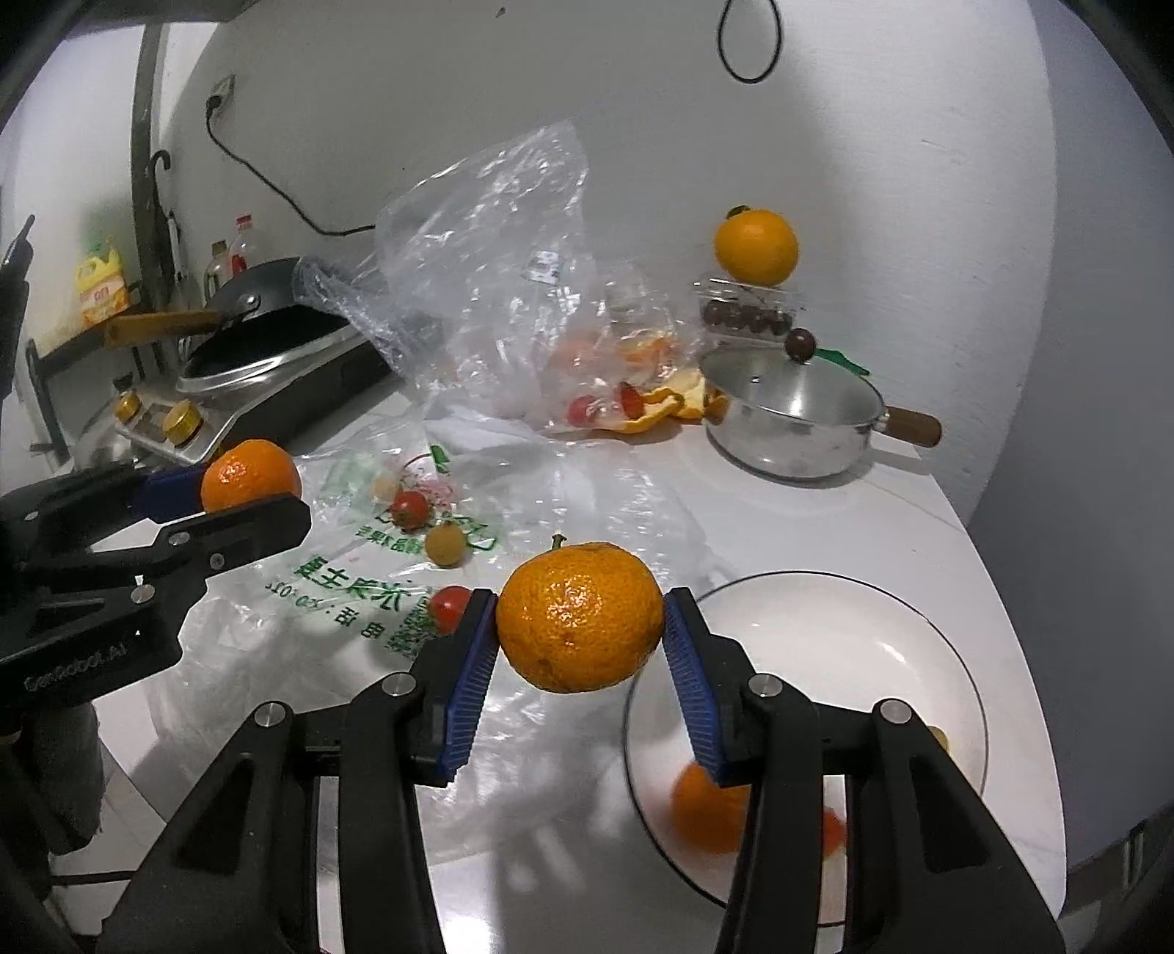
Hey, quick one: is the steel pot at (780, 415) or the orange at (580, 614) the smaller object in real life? the orange
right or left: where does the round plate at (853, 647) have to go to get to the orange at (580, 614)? left
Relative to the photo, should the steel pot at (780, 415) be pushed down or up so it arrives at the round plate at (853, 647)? down
